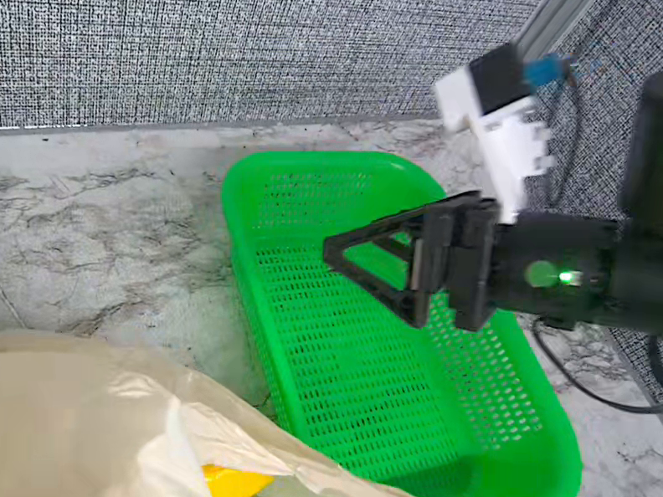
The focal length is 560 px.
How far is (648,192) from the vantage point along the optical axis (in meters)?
0.305

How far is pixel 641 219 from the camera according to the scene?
313 millimetres

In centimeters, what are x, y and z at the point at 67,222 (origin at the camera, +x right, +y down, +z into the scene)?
(-27.1, -2.6, 53.9)

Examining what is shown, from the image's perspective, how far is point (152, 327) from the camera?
0.518m

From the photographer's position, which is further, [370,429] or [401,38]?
[401,38]

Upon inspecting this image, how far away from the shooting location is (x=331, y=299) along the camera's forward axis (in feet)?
2.083

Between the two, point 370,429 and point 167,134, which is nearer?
point 370,429

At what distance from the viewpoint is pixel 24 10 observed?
1.708 feet

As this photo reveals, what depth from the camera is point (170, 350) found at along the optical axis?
1.686 ft

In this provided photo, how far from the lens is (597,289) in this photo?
13.09 inches

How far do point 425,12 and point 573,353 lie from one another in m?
0.441

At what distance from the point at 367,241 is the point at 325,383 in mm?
249

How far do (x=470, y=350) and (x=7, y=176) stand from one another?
508 millimetres

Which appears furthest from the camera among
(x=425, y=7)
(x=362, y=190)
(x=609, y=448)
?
(x=425, y=7)

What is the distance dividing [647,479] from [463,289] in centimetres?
49.5

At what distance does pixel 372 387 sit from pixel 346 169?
0.706 ft

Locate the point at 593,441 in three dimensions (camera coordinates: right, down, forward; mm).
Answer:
(282, 206, 693)

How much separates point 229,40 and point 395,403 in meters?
0.425

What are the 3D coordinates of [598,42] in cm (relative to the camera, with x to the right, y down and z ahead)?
(33.8, -25.0, 87.1)

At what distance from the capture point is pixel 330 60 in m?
0.767

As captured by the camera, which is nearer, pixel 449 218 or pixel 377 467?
pixel 449 218

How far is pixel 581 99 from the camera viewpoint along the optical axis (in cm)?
89.7

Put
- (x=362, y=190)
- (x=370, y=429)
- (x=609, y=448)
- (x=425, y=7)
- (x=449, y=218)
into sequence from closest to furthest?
(x=449, y=218) < (x=370, y=429) < (x=362, y=190) < (x=609, y=448) < (x=425, y=7)
